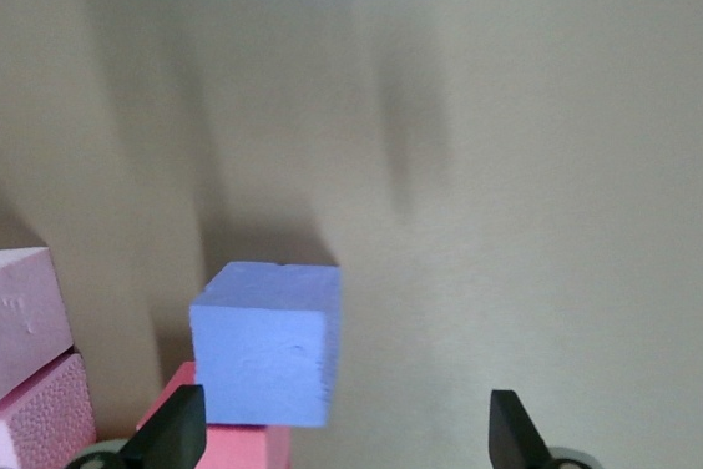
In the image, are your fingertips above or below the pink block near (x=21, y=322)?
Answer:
The fingertips appear below the pink block near (x=21, y=322) in the image.
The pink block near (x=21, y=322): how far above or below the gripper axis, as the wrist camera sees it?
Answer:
Should be 1 centimetre up.
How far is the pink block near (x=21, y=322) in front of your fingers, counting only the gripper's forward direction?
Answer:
The pink block near (x=21, y=322): 8 centimetres.
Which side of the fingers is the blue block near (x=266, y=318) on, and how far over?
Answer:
3 centimetres left to line up with the blue block near (x=266, y=318).
